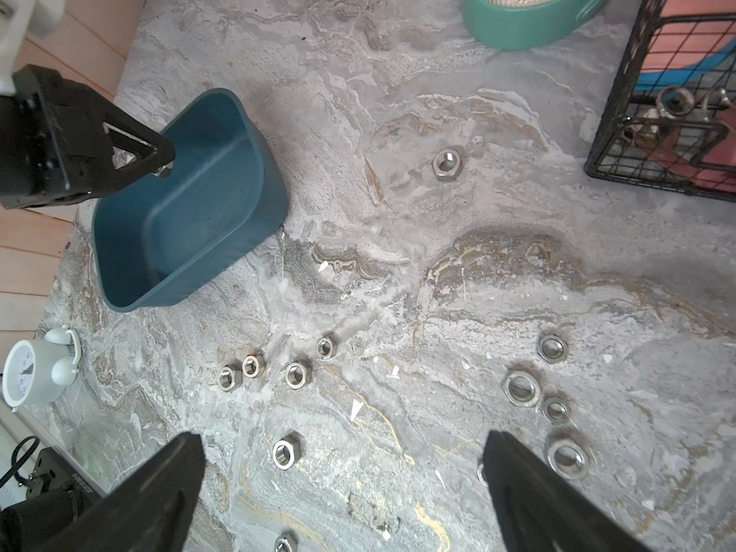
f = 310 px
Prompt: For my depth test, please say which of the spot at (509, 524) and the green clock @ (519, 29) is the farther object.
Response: The green clock @ (519, 29).

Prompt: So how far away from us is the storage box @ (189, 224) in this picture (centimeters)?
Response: 39.0 centimeters.

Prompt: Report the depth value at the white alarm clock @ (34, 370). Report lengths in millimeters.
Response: 396 millimeters.

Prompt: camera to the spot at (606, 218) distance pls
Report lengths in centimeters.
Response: 25.0 centimeters.

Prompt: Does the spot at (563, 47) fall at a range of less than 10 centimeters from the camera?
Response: No.

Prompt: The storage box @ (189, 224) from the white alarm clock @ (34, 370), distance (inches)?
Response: 11.6 inches.

